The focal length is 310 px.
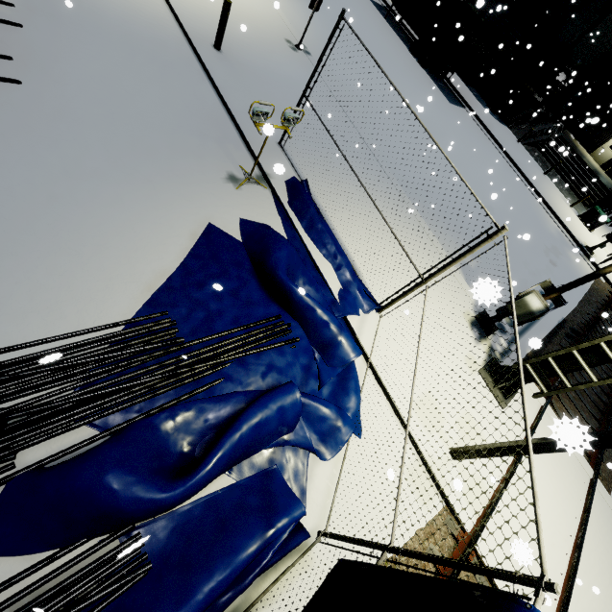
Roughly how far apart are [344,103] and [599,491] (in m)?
14.4

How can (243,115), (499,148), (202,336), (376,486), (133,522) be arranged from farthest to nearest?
(499,148) → (243,115) → (376,486) → (202,336) → (133,522)

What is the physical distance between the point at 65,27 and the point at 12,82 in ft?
8.18

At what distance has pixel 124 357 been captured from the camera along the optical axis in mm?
4306

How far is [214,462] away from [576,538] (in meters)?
8.50

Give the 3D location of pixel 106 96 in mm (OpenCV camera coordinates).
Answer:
(-4127, -4323, 6343)

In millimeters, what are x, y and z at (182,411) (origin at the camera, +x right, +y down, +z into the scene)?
(-1693, 1448, 4202)

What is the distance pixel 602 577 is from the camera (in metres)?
6.76

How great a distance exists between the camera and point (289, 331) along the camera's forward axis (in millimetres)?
5652

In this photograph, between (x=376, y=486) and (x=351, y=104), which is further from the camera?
(x=351, y=104)

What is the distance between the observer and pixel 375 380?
20.9 feet

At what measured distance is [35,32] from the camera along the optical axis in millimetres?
6207

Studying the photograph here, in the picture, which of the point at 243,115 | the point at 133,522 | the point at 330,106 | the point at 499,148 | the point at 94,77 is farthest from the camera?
the point at 499,148

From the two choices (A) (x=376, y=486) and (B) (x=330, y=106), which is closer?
(A) (x=376, y=486)

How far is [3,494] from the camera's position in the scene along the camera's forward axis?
124 inches

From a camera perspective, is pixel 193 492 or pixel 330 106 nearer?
pixel 193 492

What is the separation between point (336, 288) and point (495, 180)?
16.0 meters

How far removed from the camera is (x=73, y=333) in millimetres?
4137

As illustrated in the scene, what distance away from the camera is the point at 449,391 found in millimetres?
7084

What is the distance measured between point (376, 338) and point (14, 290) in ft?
20.0

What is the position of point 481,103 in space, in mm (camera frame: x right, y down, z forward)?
(13696, -15767, 23941)

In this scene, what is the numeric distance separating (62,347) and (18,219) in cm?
213

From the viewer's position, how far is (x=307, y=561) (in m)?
4.30
